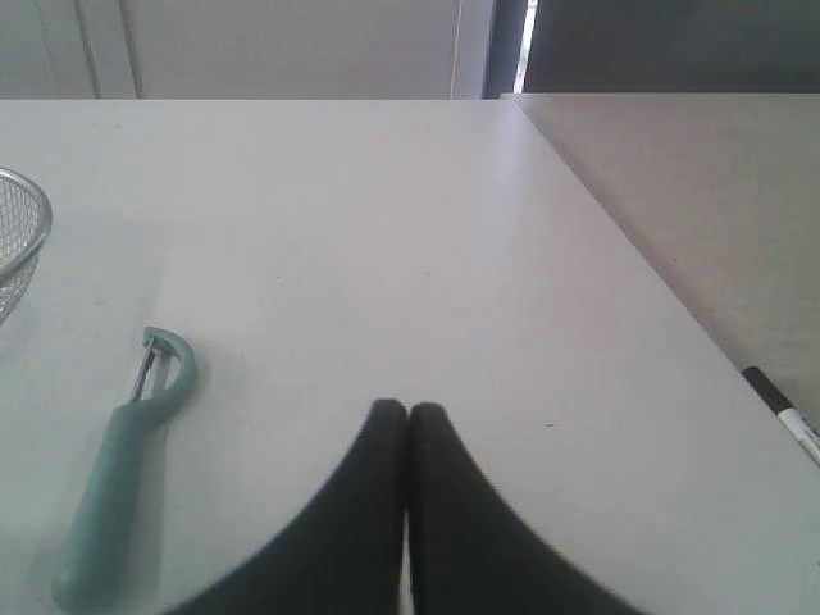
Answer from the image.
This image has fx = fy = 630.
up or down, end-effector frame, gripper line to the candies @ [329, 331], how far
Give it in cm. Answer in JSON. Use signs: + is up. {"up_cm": null}
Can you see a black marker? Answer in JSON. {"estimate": true}
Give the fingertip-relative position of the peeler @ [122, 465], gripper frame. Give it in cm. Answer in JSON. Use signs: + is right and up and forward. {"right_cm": -12.1, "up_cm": -9.5, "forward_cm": 12.7}
